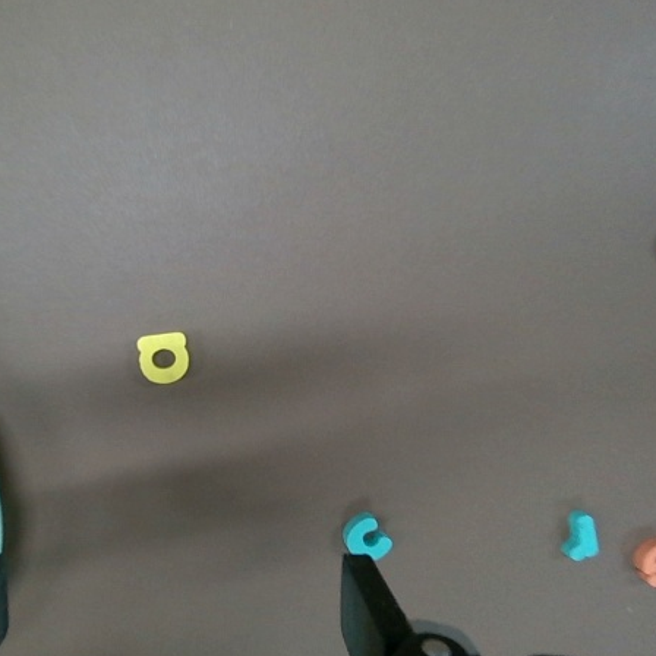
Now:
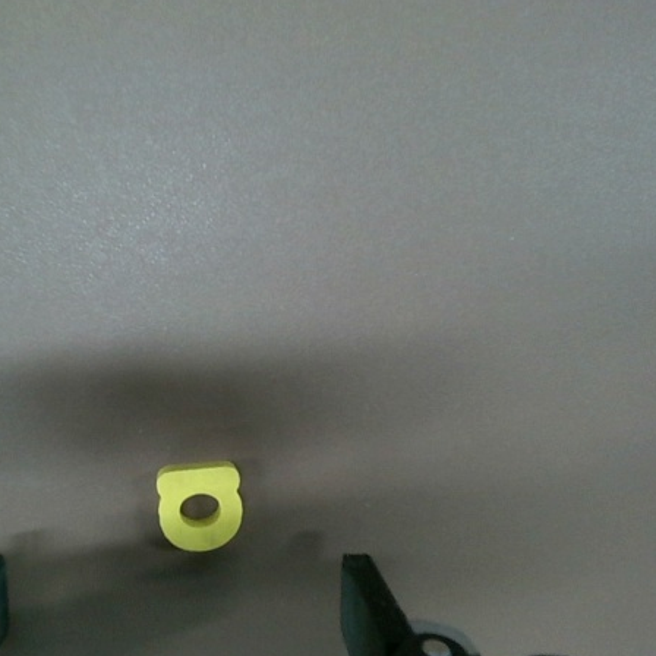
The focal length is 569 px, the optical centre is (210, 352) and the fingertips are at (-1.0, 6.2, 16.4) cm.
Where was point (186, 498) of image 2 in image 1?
[155, 351]
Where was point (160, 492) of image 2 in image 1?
[140, 349]
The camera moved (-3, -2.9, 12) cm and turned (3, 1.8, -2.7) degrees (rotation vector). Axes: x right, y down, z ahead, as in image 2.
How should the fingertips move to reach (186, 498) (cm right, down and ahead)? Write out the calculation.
In image 1: (155, 351)
Lens distortion: small
With the camera's turn undone = (155, 351) rotated by (-3, -1.8, 2.7) degrees = (136, 378)
Disparity in y = 378 - 498 = -120 px
Pixels from centre = 378 - 352 = 26 px
Depth = (focal length * move down - pixels from centre * move ahead) / disparity = (569 * (-2.9) - 26 * 12) / (-120) = (-1650.1 - 312) / (-120) = -1962.1 / (-120) = 16.4 cm
Right of the camera = (x - centre x) * depth / focal length = (186 - 210) * 16.4 / 569 = -0.7 cm
Down from the camera = (y - centre y) * depth / focal length = (498 - 352) * 16.4 / 569 = 4.2 cm
From the fingertips = (right, down, depth) - fingertips = (-0.7, 4.2, 16.4) - (-1.0, 6.2, 16.4) = (0.3, -2.0, 0.0) cm
Between the fingers? no
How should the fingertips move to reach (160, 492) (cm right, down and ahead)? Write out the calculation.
In image 1: (140, 349)
Lens distortion: small
With the camera's turn undone = (140, 349) rotated by (-3, -1.8, 2.7) degrees = (121, 375)
Disparity in y = 375 - 492 = -117 px
Pixels from centre = 375 - 352 = 23 px
Depth = (focal length * move down - pixels from centre * move ahead) / disparity = (569 * (-2.9) - 23 * 12) / (-117) = (-1650.1 - 276) / (-117) = -1926.1 / (-117) = 16.5 cm
Right of the camera = (x - centre x) * depth / focal length = (160 - 210) * 16.5 / 569 = -1.4 cm
Down from the camera = (y - centre y) * depth / focal length = (492 - 352) * 16.5 / 569 = 4.1 cm
From the fingertips = (right, down, depth) - fingertips = (-1.4, 4.1, 16.5) - (-1.0, 6.2, 16.4) = (-0.4, -2.1, 0.1) cm
Between the fingers? no
